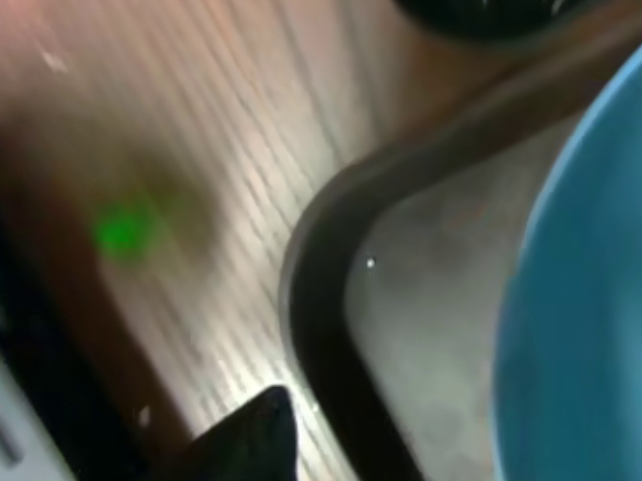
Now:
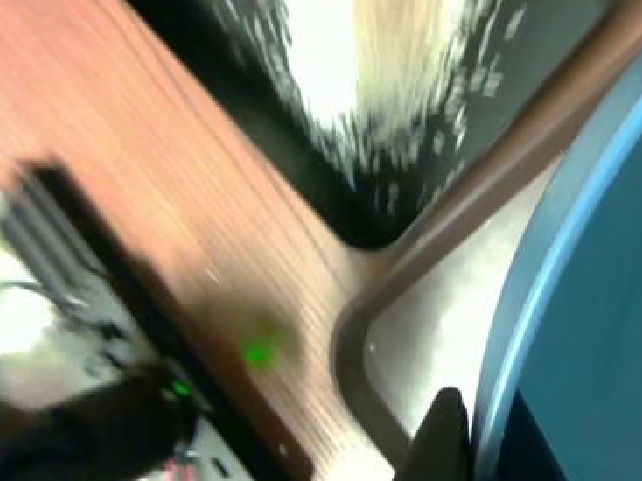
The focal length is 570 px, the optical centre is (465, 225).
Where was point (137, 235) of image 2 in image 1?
out of view
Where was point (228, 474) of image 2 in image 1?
[16, 457]
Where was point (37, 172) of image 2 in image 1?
out of view
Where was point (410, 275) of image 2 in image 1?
[484, 138]
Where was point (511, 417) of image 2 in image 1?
on the gripper
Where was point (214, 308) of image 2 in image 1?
[45, 126]
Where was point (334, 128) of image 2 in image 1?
out of view
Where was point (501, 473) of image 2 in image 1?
on the gripper
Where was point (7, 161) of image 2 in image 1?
out of view
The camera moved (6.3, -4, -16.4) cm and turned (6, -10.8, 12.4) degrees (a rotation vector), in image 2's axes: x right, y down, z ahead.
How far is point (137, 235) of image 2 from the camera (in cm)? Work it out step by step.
Match in image 1: out of view, so can't triangulate
Estimated depth ≈ 39.0 cm
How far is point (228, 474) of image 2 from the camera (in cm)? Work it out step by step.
Match in image 1: (16, 457)
Lens distortion: small
Corrected for the turn = (16, 457) rotated by (-6, 10.8, -12.4) degrees = (210, 575)
Disparity in y = 575 − 474 = 101 px
Pixels from centre = 575 − 225 = 350 px
Depth = (focal length × move down − pixels from centre × move ahead) / disparity = (570 × (-4) − 350 × (-16.4)) / 101 = (-2280 − (-5740)) / 101 = 3460 / 101 = 34.3 cm
